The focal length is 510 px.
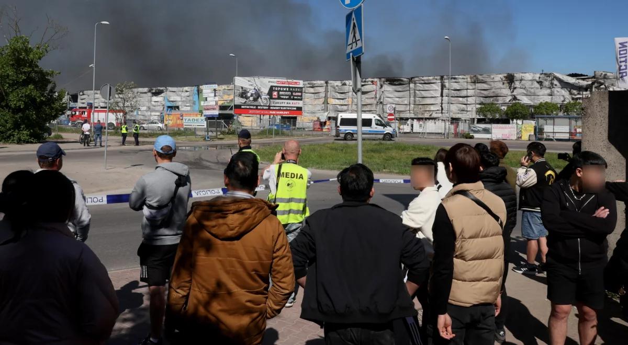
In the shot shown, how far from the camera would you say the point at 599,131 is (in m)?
5.94

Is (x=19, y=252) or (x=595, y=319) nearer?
(x=19, y=252)

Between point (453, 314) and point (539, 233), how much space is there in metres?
4.02

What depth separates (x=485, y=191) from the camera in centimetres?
339

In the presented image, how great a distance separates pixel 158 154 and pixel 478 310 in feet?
9.38

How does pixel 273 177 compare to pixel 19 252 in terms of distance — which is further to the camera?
pixel 273 177

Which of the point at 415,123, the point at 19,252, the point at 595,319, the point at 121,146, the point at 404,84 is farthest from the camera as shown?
the point at 404,84

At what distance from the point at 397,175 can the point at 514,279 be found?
1168 cm

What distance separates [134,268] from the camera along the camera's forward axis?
22.4 ft

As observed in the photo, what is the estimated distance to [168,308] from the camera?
279cm

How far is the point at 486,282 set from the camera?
3244 mm

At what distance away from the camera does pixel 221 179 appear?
16.4m

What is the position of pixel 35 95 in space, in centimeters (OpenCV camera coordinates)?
(-1779, -490, 3238)

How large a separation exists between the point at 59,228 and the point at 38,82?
3541 cm

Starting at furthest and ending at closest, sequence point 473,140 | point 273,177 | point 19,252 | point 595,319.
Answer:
point 473,140
point 273,177
point 595,319
point 19,252

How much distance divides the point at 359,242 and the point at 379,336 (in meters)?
0.53

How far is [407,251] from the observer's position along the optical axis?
284cm

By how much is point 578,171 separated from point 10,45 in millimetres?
36082

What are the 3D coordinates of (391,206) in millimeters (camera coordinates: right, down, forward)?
(1797, 793, 11711)

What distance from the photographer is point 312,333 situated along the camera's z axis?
4.71m

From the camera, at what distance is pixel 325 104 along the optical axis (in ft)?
242

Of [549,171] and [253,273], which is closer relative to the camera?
[253,273]

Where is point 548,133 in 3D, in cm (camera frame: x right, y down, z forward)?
(2092, -348, 4522)
